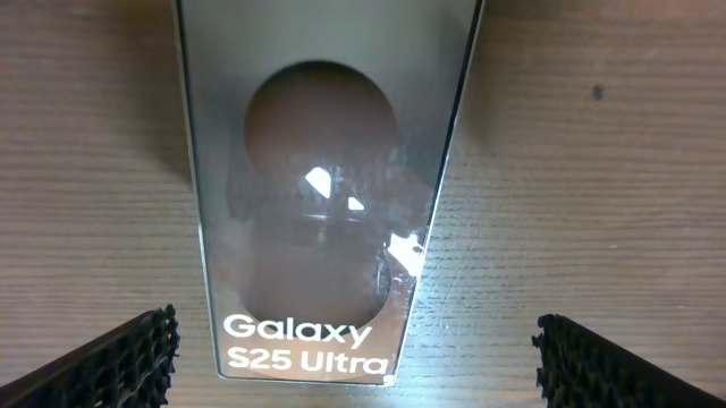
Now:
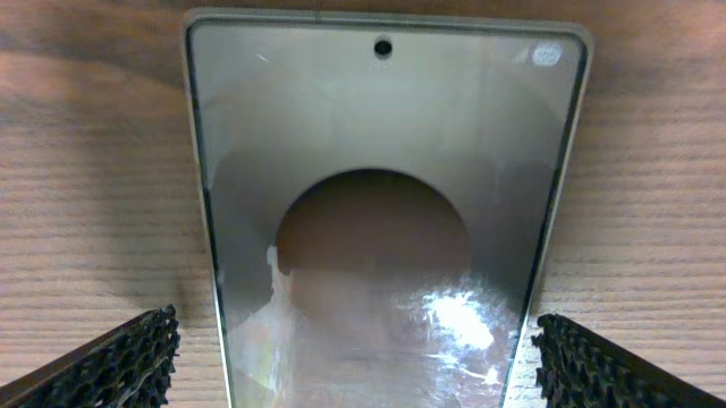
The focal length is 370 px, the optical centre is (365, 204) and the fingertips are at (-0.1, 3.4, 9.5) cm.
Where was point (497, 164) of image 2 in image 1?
[416, 62]
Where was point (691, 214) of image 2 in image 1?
[565, 120]
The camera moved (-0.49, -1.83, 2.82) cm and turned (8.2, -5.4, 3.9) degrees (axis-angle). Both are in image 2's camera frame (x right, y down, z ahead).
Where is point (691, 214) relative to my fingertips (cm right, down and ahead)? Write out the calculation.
In image 1: (565, 120)
Lens distortion: small
With the camera's turn undone = (565, 120) rotated by (-8.2, 5.4, -3.9) degrees = (602, 156)
Disparity in x = 602 - 691 = -89 px
Pixels from centre = 602 - 365 = 237 px
Depth = (focal length · move right - pixels from centre · move ahead) / disparity = (370 · (-0.49) - 237 · 2.82) / (-89) = (-181.3 - 668.34) / (-89) = -849.64 / (-89) = 9.5 cm
Right of the camera = (x - centre x) · depth / focal length = (691 - 365) · 9.5 / 370 = 8.4 cm
Down from the camera = (y - centre y) · depth / focal length = (214 - 204) · 9.5 / 370 = 0.3 cm
Offset = (right, down, depth) - fingertips = (8.4, 0.3, 9.5) - (-0.1, 3.4, 9.5) = (8.5, -3.1, 0.0) cm
Would the fingertips close on that exact spot? no
